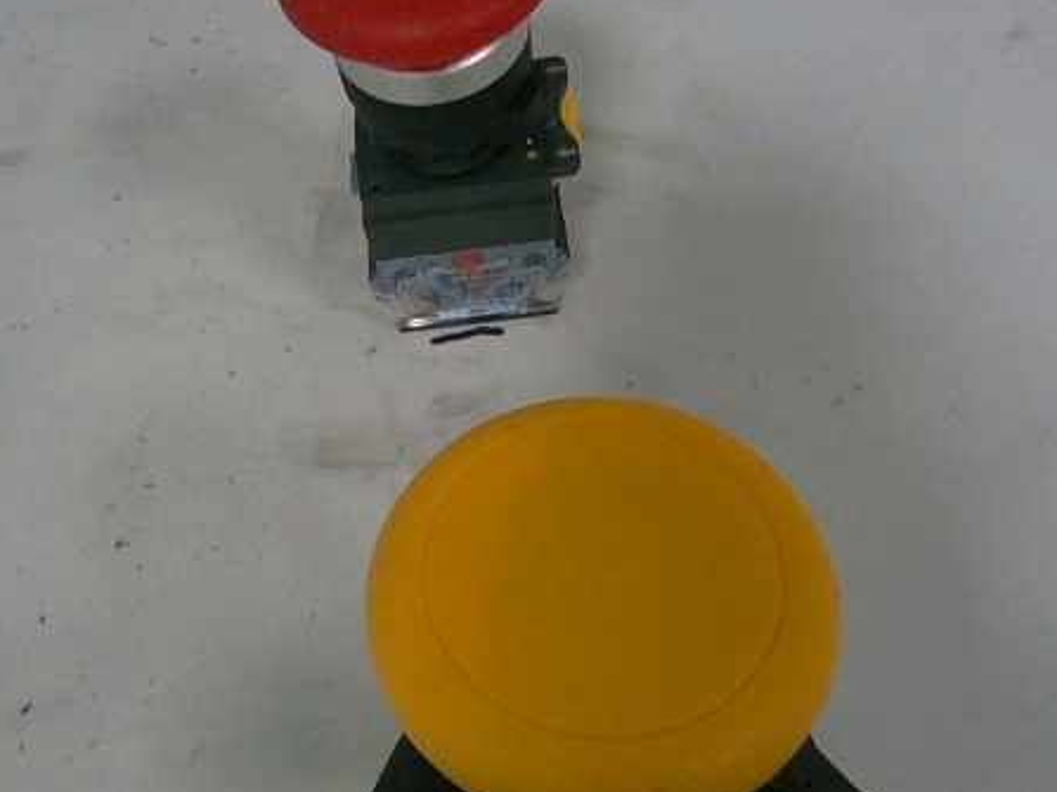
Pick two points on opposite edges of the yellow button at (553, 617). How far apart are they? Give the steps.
True size ≈ 3.7 cm
Opposite edges: (367, 617), (838, 617)
Size in the image = 838 - 367 = 471 px
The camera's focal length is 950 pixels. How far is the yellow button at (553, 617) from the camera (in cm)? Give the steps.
Depth = focal length × true size / size in the image = 950 × 3.7 / 471 = 7.5 cm
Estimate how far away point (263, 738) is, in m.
0.16
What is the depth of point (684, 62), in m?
0.20
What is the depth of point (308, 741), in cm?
15.9
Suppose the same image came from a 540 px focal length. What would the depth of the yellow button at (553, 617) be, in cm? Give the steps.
Depth = focal length × true size / size in the image = 540 × 3.7 / 471 = 4.2 cm
